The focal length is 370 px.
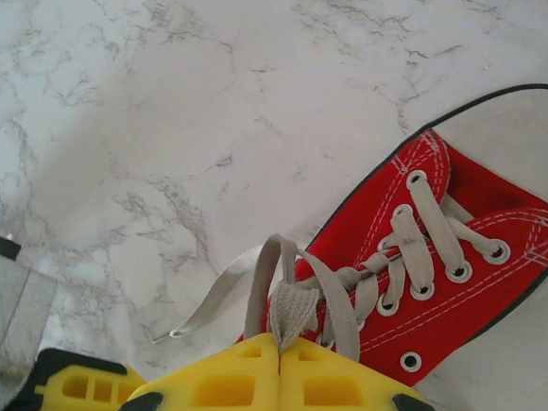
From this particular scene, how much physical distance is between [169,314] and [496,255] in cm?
19.1

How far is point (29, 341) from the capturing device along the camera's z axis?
4.29 inches

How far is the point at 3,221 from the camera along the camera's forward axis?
34.5 cm

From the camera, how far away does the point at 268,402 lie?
0.06m

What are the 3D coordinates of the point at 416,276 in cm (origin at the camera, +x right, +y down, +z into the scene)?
(5.6, 2.8, 14.6)

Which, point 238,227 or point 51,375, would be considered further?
point 238,227

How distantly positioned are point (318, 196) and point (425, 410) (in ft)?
0.55

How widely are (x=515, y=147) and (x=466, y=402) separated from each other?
12.5 centimetres

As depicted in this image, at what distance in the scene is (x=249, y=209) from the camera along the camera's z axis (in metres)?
0.24

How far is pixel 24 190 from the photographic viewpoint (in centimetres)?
34.4

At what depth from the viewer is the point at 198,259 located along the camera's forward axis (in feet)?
0.80

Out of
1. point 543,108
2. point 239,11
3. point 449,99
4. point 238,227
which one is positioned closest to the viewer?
point 543,108

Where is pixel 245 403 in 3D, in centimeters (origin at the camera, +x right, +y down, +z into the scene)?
(-0.6, 3.9, 7.2)

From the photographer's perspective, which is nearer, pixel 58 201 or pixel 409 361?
pixel 409 361

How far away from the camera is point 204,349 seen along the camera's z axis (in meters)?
0.22

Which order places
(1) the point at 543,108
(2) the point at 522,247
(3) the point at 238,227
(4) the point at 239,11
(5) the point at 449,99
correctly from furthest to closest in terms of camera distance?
(4) the point at 239,11, (3) the point at 238,227, (5) the point at 449,99, (1) the point at 543,108, (2) the point at 522,247

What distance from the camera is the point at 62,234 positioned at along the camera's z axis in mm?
305

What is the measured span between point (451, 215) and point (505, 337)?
0.06m

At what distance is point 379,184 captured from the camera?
17.6cm

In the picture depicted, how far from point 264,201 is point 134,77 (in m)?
0.18

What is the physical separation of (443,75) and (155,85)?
22.1 centimetres

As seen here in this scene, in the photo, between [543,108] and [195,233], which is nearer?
[543,108]

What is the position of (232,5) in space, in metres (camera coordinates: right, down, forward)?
(-0.033, -0.161, 0.300)
